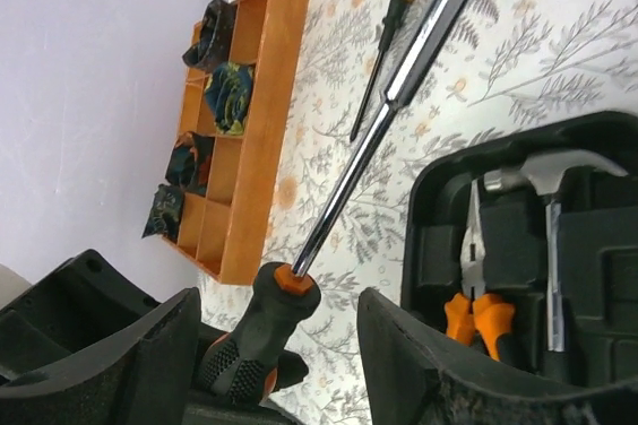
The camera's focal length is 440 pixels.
the hammer fingertip range (millimeters): 173
left or right from the fingertips to the case at (598, 222): right
the case at (598, 222) ahead of fingertips along the approach axis (millimeters): 60
